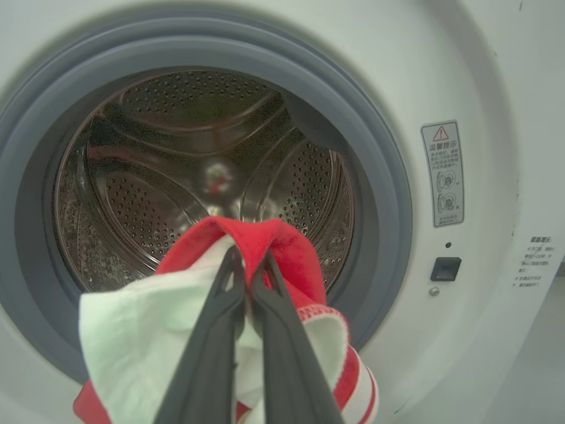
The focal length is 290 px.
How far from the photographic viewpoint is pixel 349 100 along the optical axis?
0.19 m

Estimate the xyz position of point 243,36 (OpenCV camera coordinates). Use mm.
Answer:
(-23, -104, 164)

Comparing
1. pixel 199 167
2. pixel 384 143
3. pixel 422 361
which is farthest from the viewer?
pixel 199 167

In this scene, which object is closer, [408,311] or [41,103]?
[41,103]

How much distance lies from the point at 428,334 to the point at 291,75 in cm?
25.4

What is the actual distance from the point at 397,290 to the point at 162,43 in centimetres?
25.3

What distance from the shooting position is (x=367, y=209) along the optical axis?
23.5 cm

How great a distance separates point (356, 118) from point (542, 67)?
12.2 cm

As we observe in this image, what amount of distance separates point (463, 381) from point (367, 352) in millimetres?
93

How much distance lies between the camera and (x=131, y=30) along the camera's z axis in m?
0.15

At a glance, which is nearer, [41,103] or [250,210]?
[41,103]

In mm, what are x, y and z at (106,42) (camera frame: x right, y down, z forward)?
(-101, -98, 148)

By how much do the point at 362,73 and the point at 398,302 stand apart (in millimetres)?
190

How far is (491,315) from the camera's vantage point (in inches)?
10.09

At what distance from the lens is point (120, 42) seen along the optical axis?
151mm

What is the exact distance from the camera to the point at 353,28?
17.5 cm

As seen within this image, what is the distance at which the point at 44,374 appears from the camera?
224 mm

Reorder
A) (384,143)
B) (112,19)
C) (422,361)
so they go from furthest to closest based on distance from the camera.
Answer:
(422,361) > (384,143) > (112,19)

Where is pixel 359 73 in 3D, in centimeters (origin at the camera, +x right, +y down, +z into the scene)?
(4.9, -8.9, 18.6)

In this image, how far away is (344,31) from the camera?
6.88 inches

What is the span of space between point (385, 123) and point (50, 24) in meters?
0.21

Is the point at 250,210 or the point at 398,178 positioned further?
the point at 250,210

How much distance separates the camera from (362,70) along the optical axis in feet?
0.61
